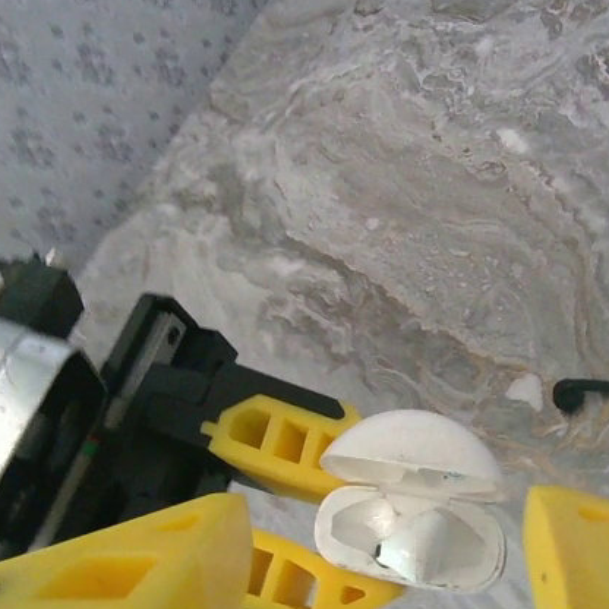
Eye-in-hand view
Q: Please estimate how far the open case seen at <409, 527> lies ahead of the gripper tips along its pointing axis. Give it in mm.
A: 31 mm or so.
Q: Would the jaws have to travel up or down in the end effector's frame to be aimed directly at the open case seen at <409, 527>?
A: It's down.
